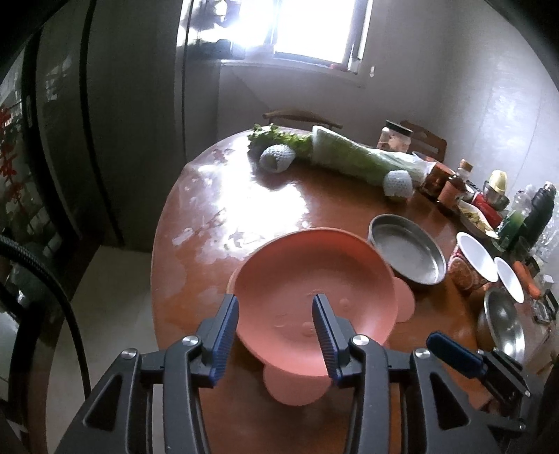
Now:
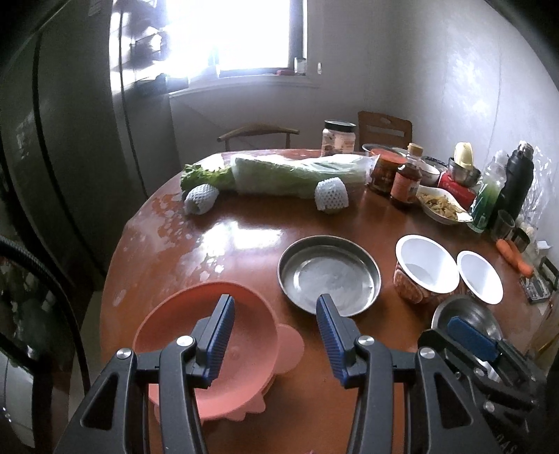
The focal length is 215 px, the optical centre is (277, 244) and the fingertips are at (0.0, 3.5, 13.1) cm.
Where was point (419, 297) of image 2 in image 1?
[470, 283]
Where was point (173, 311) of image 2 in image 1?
[279, 253]
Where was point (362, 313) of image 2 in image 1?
[430, 287]
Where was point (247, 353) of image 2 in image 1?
[359, 305]
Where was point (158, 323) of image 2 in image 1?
[262, 264]
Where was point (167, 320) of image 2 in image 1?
[272, 262]
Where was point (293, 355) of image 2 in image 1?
[408, 307]
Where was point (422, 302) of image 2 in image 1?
[469, 289]
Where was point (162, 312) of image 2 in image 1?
[269, 251]
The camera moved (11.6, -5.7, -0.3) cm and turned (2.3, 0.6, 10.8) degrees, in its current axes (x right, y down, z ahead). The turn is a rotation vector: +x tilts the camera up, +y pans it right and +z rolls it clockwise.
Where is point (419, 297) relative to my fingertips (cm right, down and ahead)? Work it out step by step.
Match in image 1: (470, 283)
Lens distortion: too large to triangulate
Depth by eye ≈ 23.3 cm
Right of the camera ≈ 18.7 cm
Down from the camera ≈ 7.0 cm
From the fingertips = (right, down, depth) - fingertips = (18.7, 7.0, 23.3) - (0.0, 3.5, 13.1) = (18.7, 3.5, 10.2) cm
Between the fingers? no
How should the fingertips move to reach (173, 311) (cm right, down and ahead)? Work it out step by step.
Match in image 1: (279, 253)
Lens distortion: too large to triangulate
Depth by eye ≈ 20.9 cm
Right of the camera ≈ -11.5 cm
Down from the camera ≈ 7.4 cm
From the fingertips = (right, down, depth) - fingertips = (-11.5, 7.4, 20.9) - (0.0, 3.5, 13.1) = (-11.5, 3.9, 7.8) cm
Between the fingers? no
